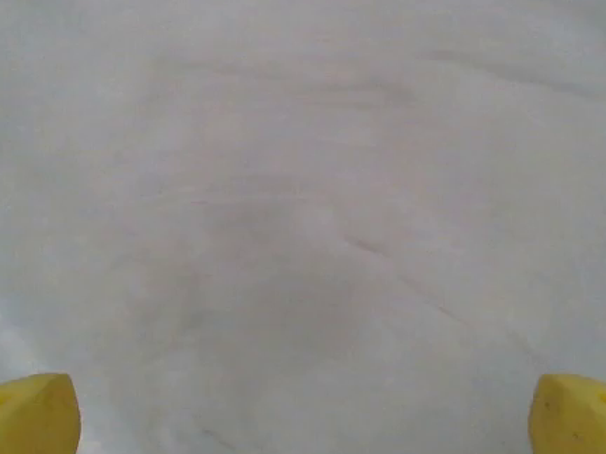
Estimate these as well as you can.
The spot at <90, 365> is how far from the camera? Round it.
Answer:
7in
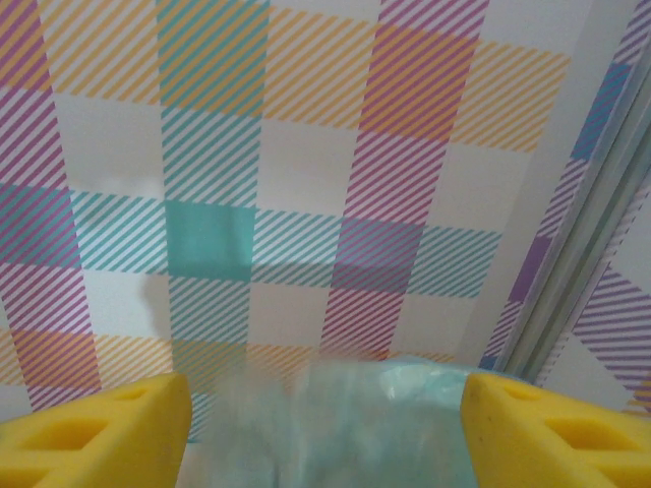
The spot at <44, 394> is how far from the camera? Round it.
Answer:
19in
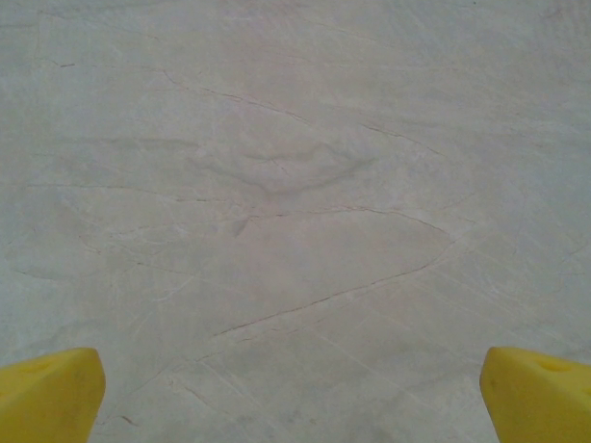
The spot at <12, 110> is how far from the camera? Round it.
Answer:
9in
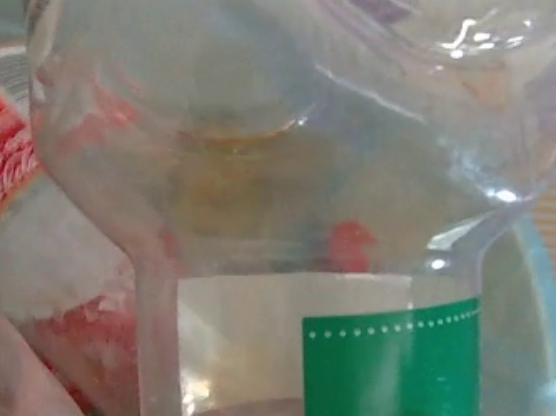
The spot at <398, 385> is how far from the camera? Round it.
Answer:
3in
